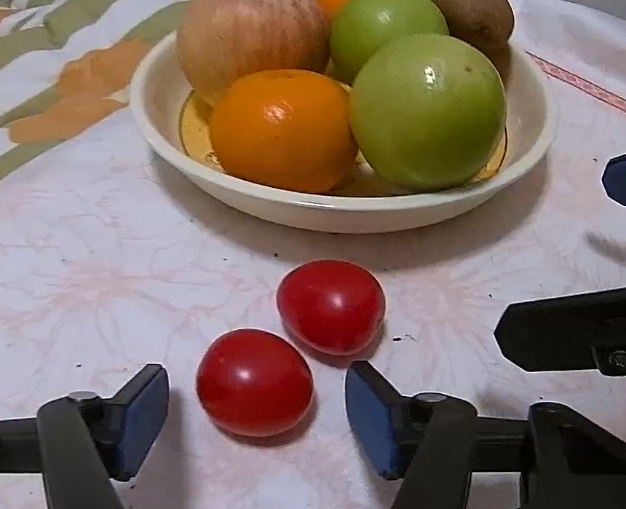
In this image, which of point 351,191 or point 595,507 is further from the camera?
point 351,191

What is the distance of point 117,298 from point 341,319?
8.4 centimetres

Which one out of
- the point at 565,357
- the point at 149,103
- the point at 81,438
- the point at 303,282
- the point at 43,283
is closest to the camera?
the point at 81,438

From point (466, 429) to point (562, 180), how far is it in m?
0.184

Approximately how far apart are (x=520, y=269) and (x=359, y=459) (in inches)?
3.92

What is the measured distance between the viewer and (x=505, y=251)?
0.207m

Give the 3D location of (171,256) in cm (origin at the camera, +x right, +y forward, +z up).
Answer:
(-5.4, 20.4, -0.1)

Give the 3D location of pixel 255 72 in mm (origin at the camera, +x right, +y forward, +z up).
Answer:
(-24, 220, 77)

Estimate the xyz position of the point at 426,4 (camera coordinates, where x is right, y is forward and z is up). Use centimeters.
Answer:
(5.1, 21.4, 10.7)

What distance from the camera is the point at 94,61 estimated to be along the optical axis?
0.655 meters

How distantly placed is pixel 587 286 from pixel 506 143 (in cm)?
8.2

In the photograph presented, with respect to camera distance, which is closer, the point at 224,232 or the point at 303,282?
the point at 303,282

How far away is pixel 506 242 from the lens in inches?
8.29

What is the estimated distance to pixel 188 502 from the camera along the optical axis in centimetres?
14.1

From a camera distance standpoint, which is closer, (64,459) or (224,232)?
(64,459)

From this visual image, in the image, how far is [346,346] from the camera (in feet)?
0.541

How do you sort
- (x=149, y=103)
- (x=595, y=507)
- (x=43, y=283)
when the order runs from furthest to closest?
(x=149, y=103) > (x=43, y=283) > (x=595, y=507)

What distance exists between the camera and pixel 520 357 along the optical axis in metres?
0.130

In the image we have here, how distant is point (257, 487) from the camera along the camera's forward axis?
0.475 ft

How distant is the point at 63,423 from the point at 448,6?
0.762 ft

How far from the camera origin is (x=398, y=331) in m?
0.182

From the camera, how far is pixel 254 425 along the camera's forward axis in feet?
0.472

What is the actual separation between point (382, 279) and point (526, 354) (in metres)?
0.077
